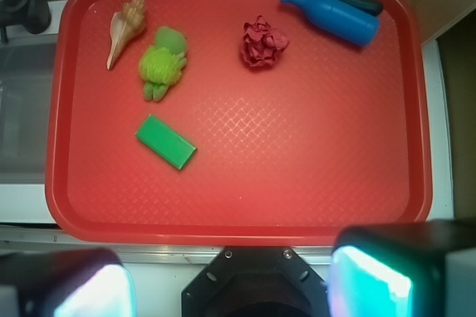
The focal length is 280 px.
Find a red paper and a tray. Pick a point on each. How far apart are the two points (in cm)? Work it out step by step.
Red paper: pixel (263, 42), depth: about 29.0 cm
Tray: pixel (315, 173), depth: about 29.8 cm
Offset in the image plane: about 15.2 cm
Depth offset = 29.8 - 29.0 = 0.8 cm
Distance = sqrt(offset in the image plane^2 + depth offset^2) = sqrt(15.2^2 + 0.8^2) = 15.2 cm
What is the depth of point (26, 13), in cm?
28.4
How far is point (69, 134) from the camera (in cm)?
30.2
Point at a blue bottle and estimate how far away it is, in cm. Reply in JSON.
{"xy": [331, 15], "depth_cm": 29.1}
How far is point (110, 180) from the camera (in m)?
0.297
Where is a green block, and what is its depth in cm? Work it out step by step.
Position in the image: (165, 142)
Edge pixels: (142, 124), (188, 160)
Apparent size = sqrt((188 - 142)^2 + (160 - 124)^2) = 58 px
Real size: about 6.5 cm
Distance from the camera = focal length * real size / apparent size = 280 * 6.5 / 58 = 31.4 cm
